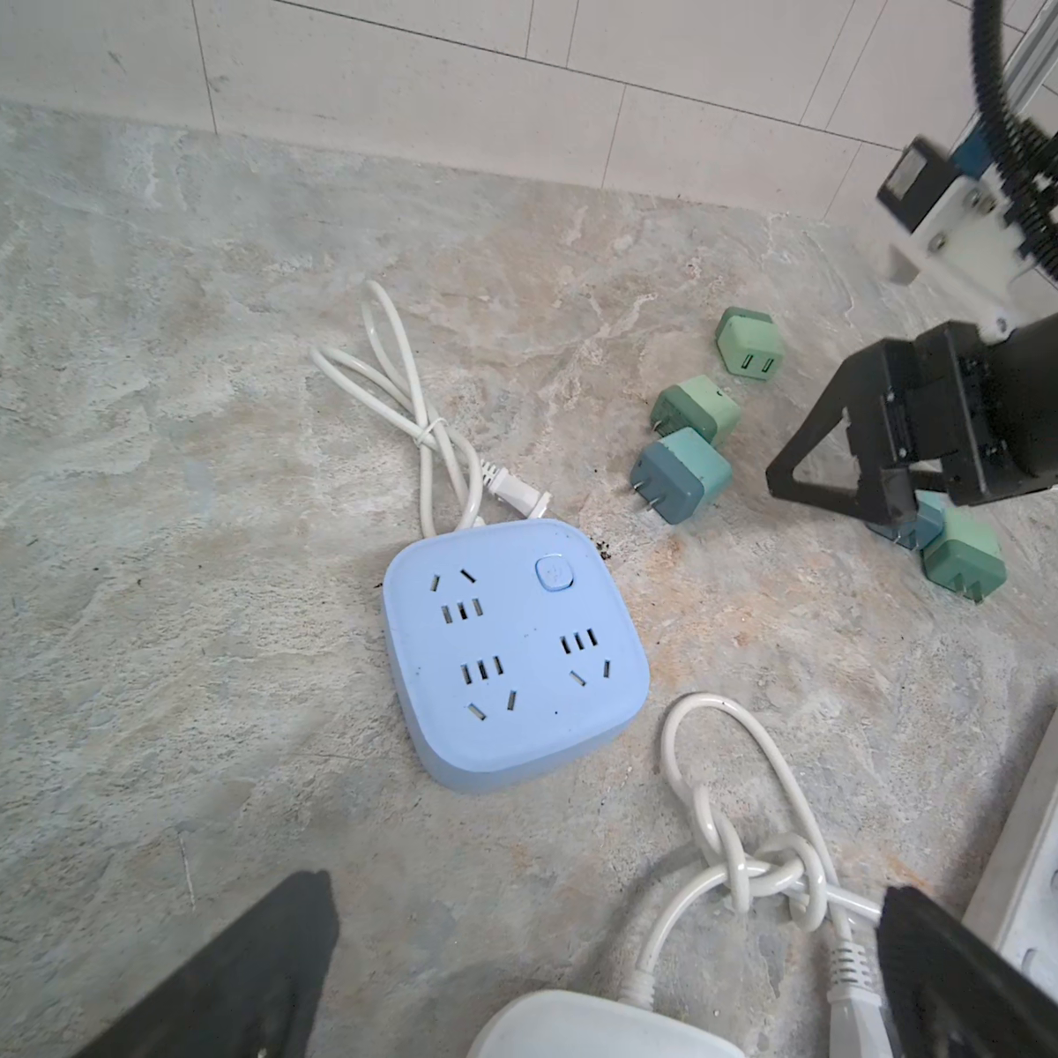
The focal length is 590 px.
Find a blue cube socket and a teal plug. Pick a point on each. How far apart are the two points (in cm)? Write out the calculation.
Blue cube socket: pixel (516, 648), depth ≈ 23.5 cm
Teal plug: pixel (680, 472), depth ≈ 33.1 cm
Difference across the image ≈ 11.0 cm
Depth difference = 33.1 − 23.5 = 9.6 cm
Distance = √(difference across the image² + depth difference²) = √(11.0² + 9.6²) = 14.6 cm
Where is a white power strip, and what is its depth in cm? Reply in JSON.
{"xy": [1051, 861], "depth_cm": 25.9}
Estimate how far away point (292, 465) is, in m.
0.29
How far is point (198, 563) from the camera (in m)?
0.25
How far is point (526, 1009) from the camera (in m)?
0.17
